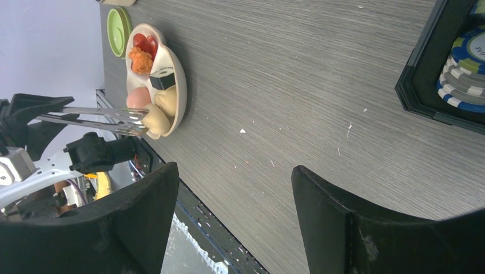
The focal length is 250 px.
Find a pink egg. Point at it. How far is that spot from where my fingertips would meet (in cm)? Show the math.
Where the fingertips would meet: pixel (234, 170), depth ~ 14.9 cm
Pink egg: pixel (138, 99), depth ~ 46.3 cm
Ahead = object depth - fingertip depth = 46.3 - 14.9 = 31.4 cm
Right of the fingertips ~ -18.6 cm
Down from the fingertips ~ -9.4 cm
Straight-line distance = sqrt(ahead**2 + right**2 + down**2) = sqrt(31.4**2 + (-18.6)**2 + (-9.4)**2) = 37.7 cm
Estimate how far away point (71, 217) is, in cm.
6.9
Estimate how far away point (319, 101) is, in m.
0.263
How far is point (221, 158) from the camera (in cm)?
41.1
